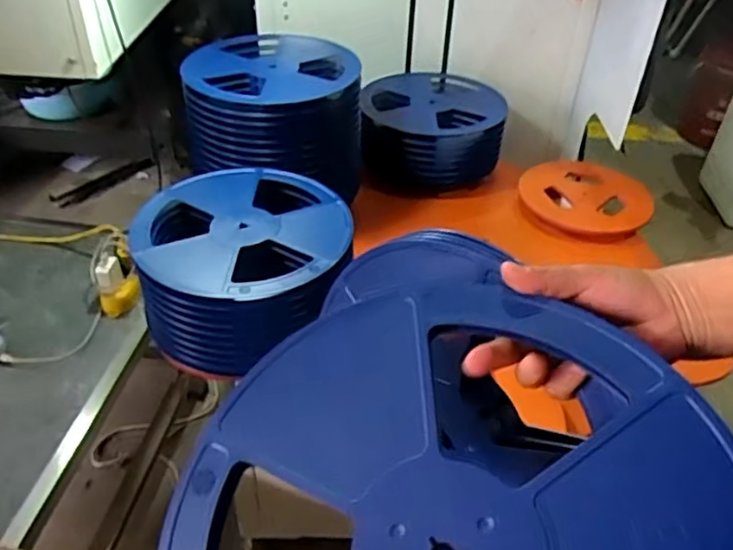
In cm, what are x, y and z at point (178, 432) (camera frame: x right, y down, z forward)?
(-41.2, 34.6, 141.3)

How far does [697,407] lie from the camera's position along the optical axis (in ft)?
1.158

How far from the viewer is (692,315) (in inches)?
15.75

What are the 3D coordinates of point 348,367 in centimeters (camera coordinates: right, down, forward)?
(-1.1, 6.0, 41.4)

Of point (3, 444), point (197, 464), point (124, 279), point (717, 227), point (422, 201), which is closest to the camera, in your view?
point (197, 464)

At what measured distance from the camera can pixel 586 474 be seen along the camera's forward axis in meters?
0.346

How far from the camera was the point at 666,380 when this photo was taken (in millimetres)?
364

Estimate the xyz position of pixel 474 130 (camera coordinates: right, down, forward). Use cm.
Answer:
(21.1, -28.3, 126.2)

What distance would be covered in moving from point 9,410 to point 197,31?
49.58 inches

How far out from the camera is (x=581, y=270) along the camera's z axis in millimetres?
416

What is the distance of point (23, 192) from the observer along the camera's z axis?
206.5cm

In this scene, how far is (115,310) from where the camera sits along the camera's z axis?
3.565ft

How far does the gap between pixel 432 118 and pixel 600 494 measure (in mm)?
1015

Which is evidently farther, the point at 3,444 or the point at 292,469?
the point at 3,444

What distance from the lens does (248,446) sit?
1.286 feet

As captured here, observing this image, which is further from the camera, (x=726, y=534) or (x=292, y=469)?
(x=292, y=469)

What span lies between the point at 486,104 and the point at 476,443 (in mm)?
967

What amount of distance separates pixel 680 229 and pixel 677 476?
6.136 ft

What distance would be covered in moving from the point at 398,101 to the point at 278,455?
3.460ft

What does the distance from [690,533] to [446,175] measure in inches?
40.70

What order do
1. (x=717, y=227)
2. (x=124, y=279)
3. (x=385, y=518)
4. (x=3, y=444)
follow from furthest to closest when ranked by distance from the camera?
(x=717, y=227) → (x=124, y=279) → (x=3, y=444) → (x=385, y=518)

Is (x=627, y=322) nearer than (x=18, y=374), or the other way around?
(x=627, y=322)

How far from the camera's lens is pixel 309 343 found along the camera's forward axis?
0.424 m
